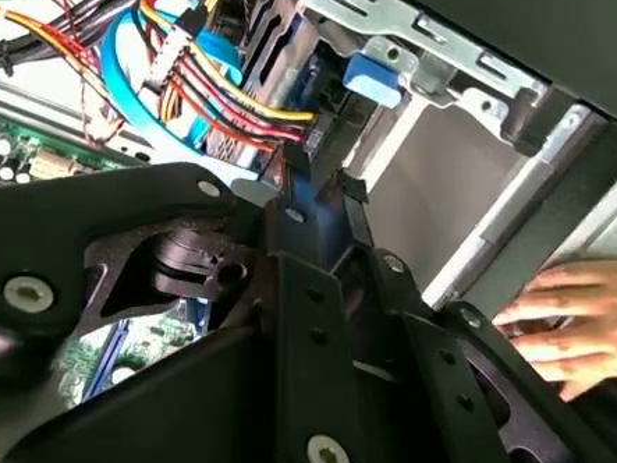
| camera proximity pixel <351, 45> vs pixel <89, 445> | pixel <89, 445> |
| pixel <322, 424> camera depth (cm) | 7 |
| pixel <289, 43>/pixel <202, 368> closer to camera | pixel <202, 368> |
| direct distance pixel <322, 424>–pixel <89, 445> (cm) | 3 |
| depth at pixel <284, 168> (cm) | 14 |
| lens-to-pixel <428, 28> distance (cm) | 15 |
